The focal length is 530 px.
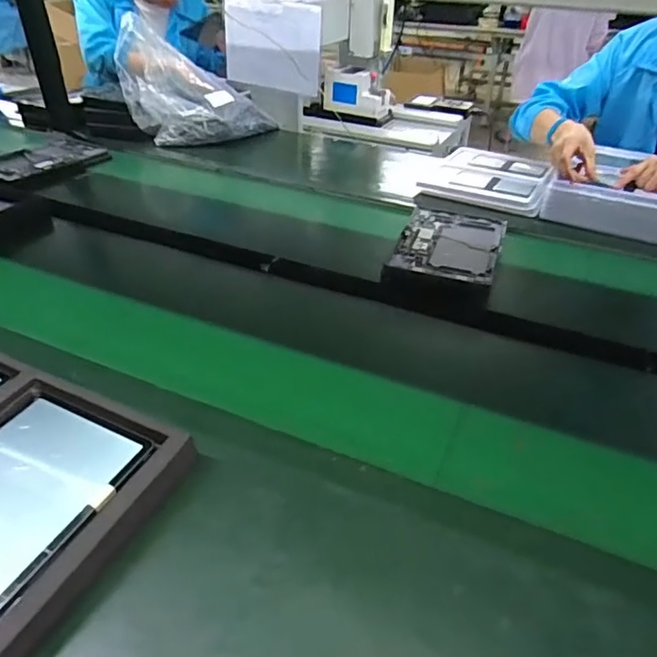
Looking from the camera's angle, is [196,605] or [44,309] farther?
[44,309]

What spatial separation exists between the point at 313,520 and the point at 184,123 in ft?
3.725

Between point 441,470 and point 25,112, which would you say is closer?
point 441,470

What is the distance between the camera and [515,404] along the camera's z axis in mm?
875

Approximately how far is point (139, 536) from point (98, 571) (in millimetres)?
44

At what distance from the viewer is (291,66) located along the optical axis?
4.570 ft

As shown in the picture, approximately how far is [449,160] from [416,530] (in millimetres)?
1053

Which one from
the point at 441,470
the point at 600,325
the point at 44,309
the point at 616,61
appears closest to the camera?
the point at 441,470

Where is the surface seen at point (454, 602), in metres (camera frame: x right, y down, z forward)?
(0.106, 0.230, 0.447)

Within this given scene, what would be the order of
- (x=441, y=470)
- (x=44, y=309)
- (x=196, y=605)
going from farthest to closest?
1. (x=44, y=309)
2. (x=441, y=470)
3. (x=196, y=605)

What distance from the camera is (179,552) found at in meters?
0.477

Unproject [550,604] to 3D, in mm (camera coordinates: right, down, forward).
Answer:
(185, 229, 442)

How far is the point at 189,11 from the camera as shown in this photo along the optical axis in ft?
5.930

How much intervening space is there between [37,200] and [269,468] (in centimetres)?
76.3

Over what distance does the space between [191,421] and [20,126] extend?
54.07 inches

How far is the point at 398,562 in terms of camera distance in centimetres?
47.0

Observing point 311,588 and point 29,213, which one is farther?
point 29,213

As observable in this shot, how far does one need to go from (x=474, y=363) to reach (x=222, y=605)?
58.4 centimetres

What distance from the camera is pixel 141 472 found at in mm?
507

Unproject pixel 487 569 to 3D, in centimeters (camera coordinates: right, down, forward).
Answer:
(13.8, 20.9, 46.0)

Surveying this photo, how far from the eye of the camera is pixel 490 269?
853 mm

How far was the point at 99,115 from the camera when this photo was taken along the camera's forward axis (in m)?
1.356

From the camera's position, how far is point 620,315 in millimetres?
861
